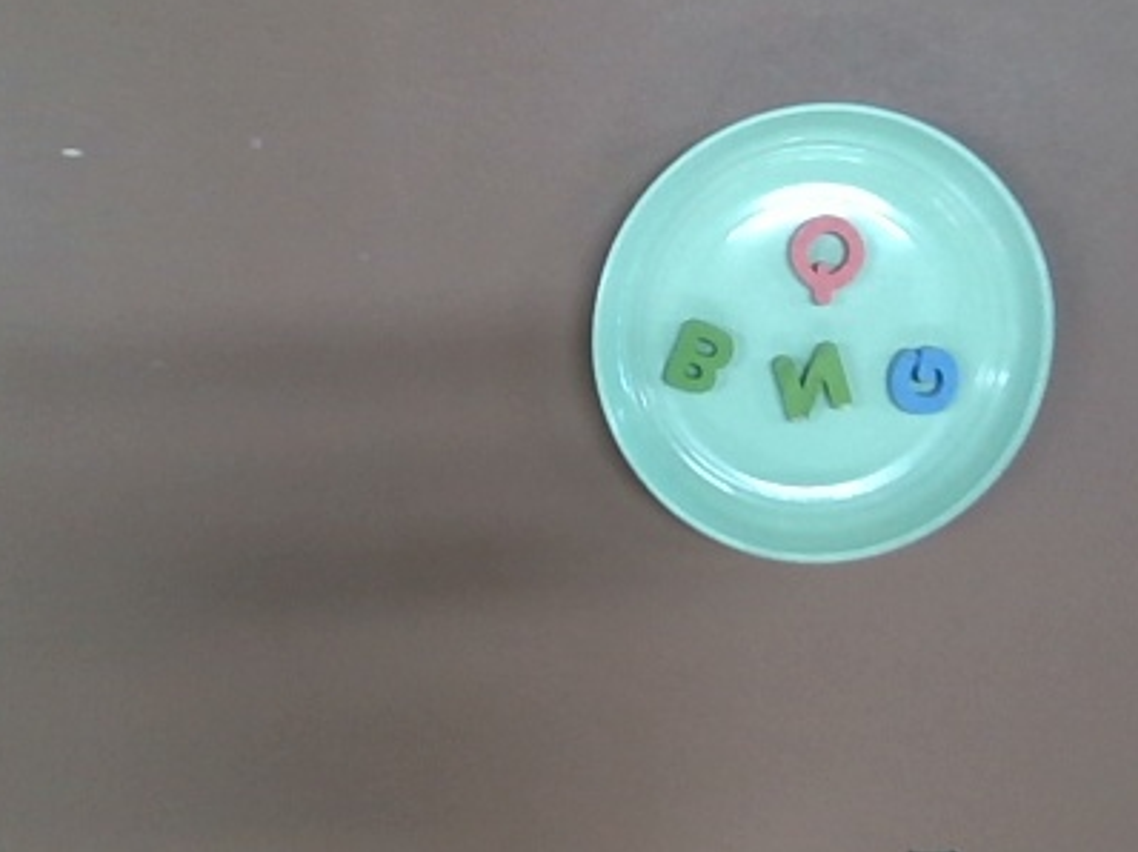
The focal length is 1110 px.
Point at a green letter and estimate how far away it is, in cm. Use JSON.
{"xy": [707, 347], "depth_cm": 49.5}
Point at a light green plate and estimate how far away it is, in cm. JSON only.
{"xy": [796, 447], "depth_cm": 50.5}
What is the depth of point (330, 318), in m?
0.498
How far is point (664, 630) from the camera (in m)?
0.534
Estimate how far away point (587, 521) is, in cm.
52.1
